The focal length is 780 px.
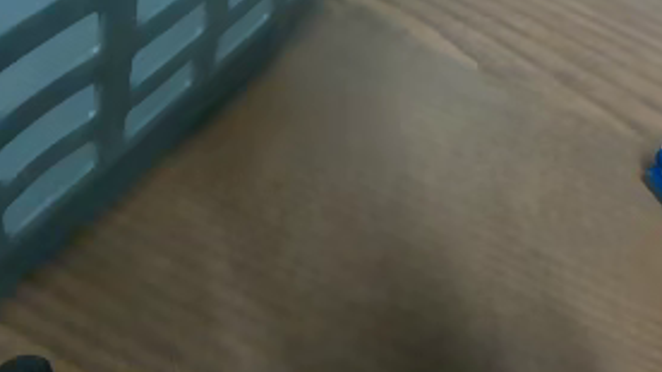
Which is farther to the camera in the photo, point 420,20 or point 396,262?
point 420,20

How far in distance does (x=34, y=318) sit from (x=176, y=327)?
36mm

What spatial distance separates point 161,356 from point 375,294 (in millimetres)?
63

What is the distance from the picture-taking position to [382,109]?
0.953 feet

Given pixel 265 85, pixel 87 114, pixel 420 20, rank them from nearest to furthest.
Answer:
pixel 87 114 → pixel 265 85 → pixel 420 20

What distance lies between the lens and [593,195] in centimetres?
28.1

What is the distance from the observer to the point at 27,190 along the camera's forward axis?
0.658 feet

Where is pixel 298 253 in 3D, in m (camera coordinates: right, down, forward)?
(-0.009, 0.021, 0.251)

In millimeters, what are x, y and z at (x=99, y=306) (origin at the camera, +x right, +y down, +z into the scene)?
(-62, 33, 234)

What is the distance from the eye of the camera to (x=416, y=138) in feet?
0.932

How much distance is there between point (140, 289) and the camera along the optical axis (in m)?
0.238

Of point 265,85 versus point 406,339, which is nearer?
point 406,339

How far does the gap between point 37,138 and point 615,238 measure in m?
0.187

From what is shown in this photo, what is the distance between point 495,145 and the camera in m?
0.288

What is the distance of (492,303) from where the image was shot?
249mm

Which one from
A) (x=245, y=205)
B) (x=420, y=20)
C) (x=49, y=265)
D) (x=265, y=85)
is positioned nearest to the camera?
(x=49, y=265)

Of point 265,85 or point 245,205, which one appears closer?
point 245,205

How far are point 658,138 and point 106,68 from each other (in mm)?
217

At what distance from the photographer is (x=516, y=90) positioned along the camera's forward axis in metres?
0.307

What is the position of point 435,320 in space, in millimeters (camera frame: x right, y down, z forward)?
(33, 42, 243)

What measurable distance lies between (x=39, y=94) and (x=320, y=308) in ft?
0.348

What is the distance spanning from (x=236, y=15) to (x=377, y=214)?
8.0 centimetres

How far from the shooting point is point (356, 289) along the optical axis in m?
0.246
